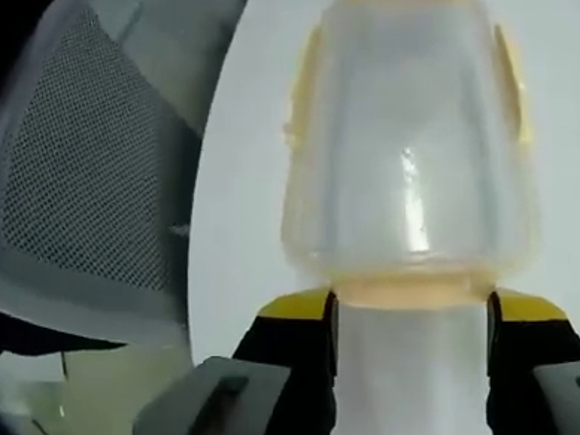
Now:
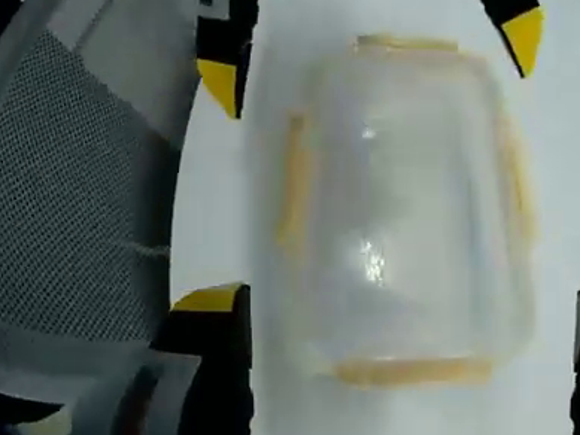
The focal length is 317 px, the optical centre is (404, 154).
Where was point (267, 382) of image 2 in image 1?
hidden
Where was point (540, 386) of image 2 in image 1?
hidden
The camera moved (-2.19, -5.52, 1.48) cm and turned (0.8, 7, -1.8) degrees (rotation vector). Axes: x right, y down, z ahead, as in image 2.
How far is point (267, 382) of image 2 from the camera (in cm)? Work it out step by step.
Match in image 1: hidden, so can't triangulate
Estimated depth ~ 14.9 cm
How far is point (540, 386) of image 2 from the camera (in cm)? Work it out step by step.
Match in image 1: hidden, so can't triangulate
Estimated depth ~ 16.4 cm
